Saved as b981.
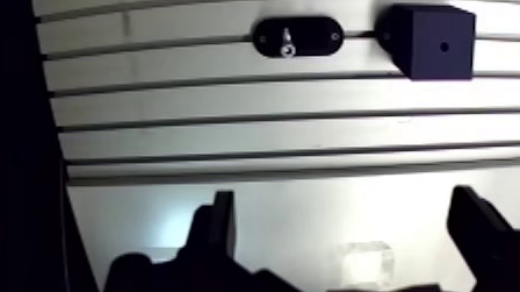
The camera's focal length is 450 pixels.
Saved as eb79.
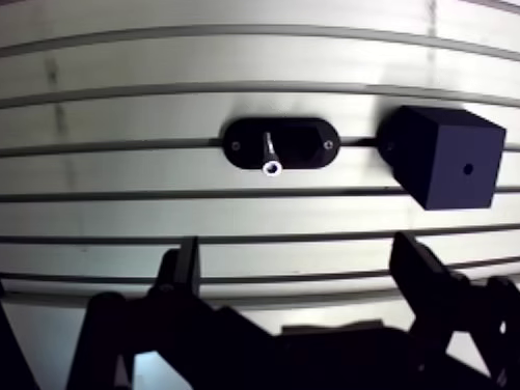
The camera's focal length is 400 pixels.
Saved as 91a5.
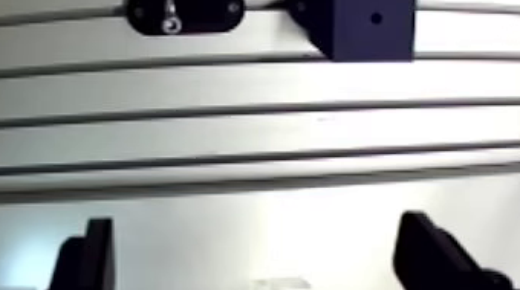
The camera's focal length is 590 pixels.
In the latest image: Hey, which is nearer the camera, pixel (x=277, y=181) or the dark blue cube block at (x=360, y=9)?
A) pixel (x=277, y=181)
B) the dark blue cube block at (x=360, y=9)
B
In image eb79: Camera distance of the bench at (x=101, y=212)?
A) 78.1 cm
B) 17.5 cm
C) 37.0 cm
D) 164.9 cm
C
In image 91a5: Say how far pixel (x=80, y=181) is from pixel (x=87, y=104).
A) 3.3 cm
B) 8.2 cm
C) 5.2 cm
B
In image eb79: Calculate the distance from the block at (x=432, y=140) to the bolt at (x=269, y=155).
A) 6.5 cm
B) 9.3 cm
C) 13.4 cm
C
